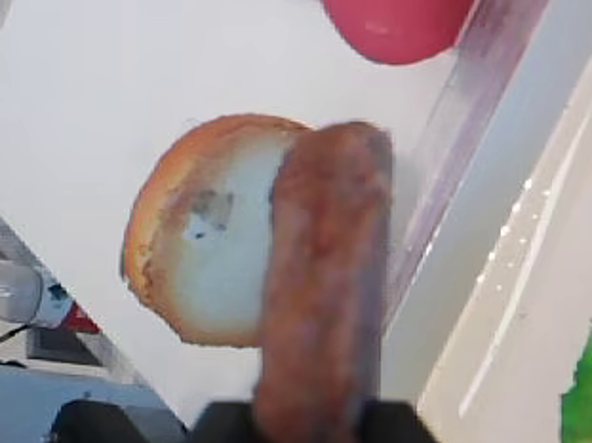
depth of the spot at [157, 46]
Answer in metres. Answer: around 0.544m
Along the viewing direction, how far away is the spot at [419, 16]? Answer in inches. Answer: around 13.2in
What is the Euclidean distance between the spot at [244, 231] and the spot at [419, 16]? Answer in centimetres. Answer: around 10.0cm
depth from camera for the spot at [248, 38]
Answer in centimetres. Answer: around 48.1cm
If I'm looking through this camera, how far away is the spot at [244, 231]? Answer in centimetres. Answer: around 34.7cm
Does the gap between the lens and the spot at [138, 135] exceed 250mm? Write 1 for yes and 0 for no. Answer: 1
